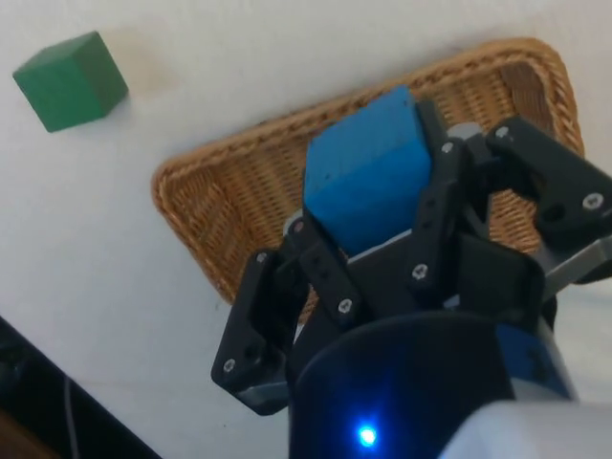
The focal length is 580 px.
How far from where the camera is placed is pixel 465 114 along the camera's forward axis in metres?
0.44

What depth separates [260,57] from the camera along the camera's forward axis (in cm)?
43.2

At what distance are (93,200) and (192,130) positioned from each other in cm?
12.5

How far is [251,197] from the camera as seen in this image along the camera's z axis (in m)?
0.49

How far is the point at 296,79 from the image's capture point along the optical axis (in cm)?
44.0

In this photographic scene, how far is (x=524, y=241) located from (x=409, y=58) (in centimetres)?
17.1

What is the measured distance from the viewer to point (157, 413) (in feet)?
2.37

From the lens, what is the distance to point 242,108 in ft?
1.51

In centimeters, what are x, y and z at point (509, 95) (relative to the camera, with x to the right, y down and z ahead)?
(14.6, -10.5, 42.6)

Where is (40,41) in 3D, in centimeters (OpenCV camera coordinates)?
(-20.1, -14.9, 44.1)

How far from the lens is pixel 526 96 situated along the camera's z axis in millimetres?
403

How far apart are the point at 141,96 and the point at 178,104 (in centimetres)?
2.9

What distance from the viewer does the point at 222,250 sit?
19.40 inches

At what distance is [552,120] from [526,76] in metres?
0.03

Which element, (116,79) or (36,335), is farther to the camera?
(36,335)

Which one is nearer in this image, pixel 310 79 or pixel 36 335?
pixel 310 79

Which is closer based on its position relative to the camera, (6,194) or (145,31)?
(145,31)

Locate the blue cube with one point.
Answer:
(369, 179)

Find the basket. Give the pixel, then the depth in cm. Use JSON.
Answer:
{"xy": [229, 206], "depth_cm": 49.9}
